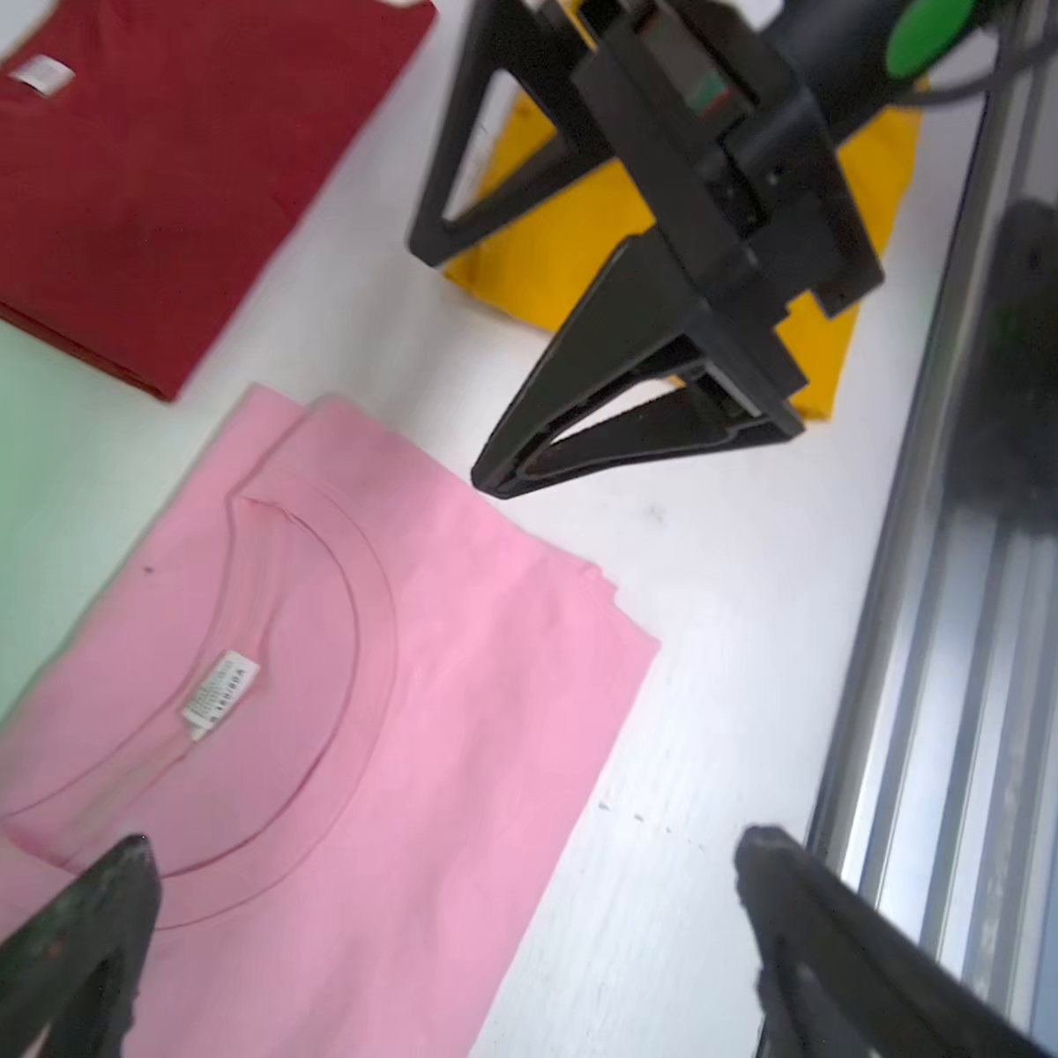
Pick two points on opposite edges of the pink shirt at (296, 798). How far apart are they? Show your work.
Real size ≈ 23.2 cm
Edges: (66, 644), (517, 946)
Size in the image = √((517 − 66)² + (946 − 644)²) = 543 px
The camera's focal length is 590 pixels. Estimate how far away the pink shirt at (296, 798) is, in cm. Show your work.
Distance = focal length × real size ÷ size in the image = 590 × 23.2 ÷ 543 = 25.2 cm
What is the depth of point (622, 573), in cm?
29.4
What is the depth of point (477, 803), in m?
0.26
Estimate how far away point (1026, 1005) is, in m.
0.25
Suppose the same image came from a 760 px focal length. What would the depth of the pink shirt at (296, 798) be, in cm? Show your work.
Distance = focal length × real size ÷ size in the image = 760 × 23.2 ÷ 543 = 32.5 cm
